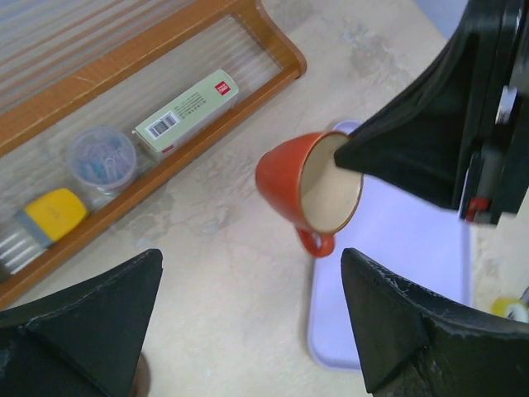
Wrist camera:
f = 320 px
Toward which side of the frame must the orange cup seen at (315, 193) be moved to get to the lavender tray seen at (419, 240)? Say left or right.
right
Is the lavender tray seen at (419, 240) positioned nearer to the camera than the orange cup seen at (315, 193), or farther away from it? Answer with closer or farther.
farther
